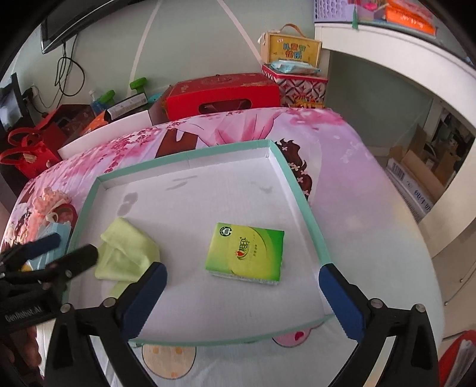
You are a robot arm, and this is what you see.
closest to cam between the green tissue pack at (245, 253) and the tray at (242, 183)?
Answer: the green tissue pack
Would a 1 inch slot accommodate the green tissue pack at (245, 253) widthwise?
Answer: no
